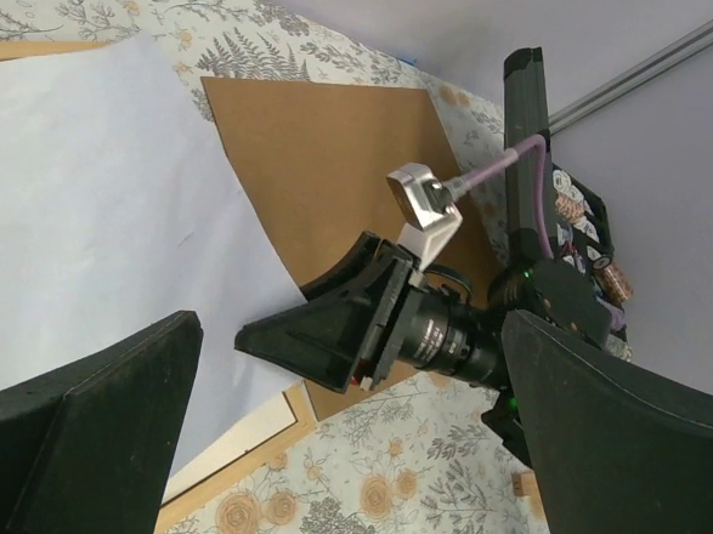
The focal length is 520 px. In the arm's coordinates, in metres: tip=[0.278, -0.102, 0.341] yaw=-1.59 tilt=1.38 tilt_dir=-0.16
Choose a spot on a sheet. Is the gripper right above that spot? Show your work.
Sheet: at (27, 219)
Spot straight below the gripper: (90, 432)
Error right in the picture ≈ -0.080 m
Error up in the picture ≈ 0.153 m
Picture right, in the arm's axes = (cos(yaw), sin(yaw)) = (cos(-1.59), sin(-1.59)) = (-0.019, -1.000)
Picture up, in the arm's axes = (-sin(yaw), cos(yaw)) = (1.000, -0.019)
Move = error right × picture right + error up × picture up = -0.080 × (-0.019, -1.000) + 0.153 × (1.000, -0.019) = (0.155, 0.077) m
Goal = tip + move = (0.278, -0.102) + (0.155, 0.077) = (0.433, -0.025) m
Length of the move = √(0.155² + 0.077²) = 0.173 m
Lined up (within 0.02 m)? 0.173 ≥ 0.02, so no
